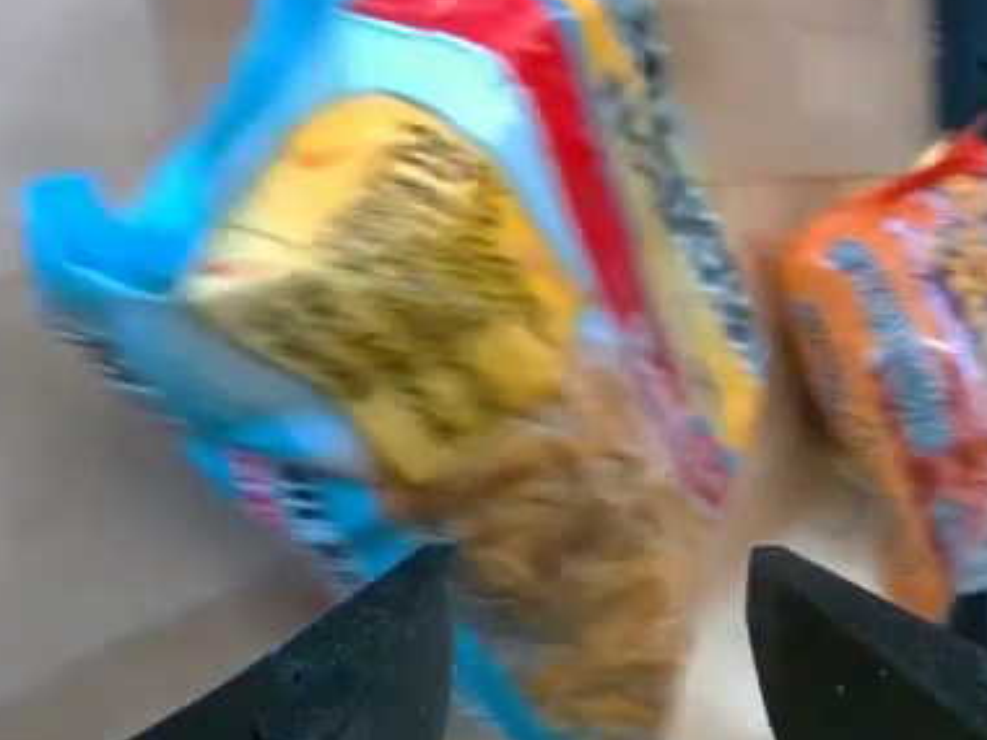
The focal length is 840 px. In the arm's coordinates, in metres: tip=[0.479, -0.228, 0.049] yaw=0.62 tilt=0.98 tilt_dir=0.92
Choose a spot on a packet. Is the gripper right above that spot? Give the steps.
Packet: pixel (931, 390)
Where the gripper would land: (578, 575)
Offset right in the picture ~ 0.184 m
Offset up in the picture ~ 0.017 m
Picture right, in the arm's axes = (cos(yaw), sin(yaw)) = (cos(0.62), sin(0.62)) = (0.814, 0.581)
Picture up, in the arm's axes = (-sin(yaw), cos(yaw)) = (-0.581, 0.814)
Move = offset right * picture right + offset up * picture up = 0.184 * (0.814, 0.581) + 0.017 * (-0.581, 0.814) = (0.140, 0.121) m
Target = tip + move = (0.479, -0.228) + (0.140, 0.121) = (0.619, -0.107) m
Distance to move = sqrt(0.140**2 + 0.121**2) = 0.185 m
Lined up (within 0.02 m)? 0.185 >= 0.02, so no
